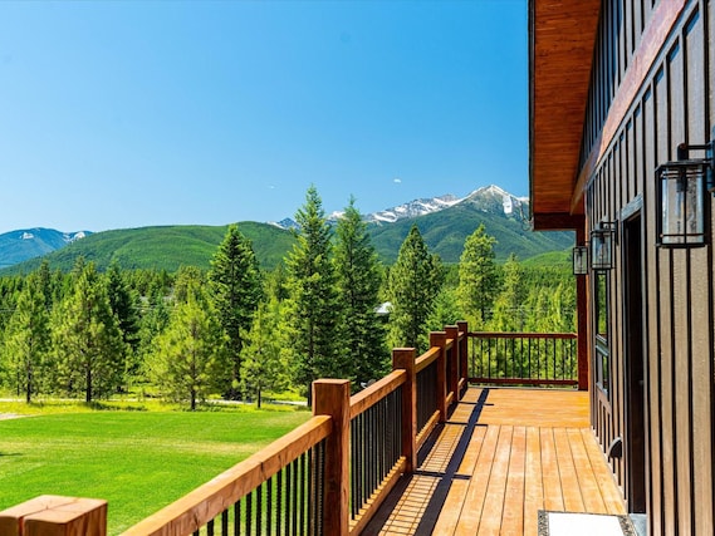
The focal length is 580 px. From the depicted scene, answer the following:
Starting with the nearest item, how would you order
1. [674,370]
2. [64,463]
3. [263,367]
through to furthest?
1. [674,370]
2. [64,463]
3. [263,367]

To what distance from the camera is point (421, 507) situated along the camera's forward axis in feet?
15.0

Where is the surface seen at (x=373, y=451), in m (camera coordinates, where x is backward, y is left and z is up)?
(-4.46, -0.12, -1.41)

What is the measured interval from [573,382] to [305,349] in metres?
24.8

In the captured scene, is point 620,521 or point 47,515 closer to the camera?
point 47,515

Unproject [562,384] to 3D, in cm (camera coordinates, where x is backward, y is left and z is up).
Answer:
(-1046, -365, -209)

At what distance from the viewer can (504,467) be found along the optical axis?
5690mm

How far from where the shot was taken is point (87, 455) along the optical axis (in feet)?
63.4

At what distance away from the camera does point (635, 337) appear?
4276 mm

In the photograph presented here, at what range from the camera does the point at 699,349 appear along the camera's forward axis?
2432mm

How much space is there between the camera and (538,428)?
7307 millimetres

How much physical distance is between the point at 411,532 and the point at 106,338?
117ft

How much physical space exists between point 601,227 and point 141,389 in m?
45.4

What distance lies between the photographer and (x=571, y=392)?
9978mm

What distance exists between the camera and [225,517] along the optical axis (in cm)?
207

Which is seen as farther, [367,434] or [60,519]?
[367,434]

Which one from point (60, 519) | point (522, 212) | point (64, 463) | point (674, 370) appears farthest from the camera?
point (64, 463)

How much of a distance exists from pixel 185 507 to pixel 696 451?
2097mm

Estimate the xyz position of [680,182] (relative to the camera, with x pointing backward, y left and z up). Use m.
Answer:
(-2.28, -1.25, 0.33)

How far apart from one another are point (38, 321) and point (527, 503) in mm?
38559

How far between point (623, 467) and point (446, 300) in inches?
1328

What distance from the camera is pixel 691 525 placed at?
8.48ft

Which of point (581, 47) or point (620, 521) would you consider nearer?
point (620, 521)
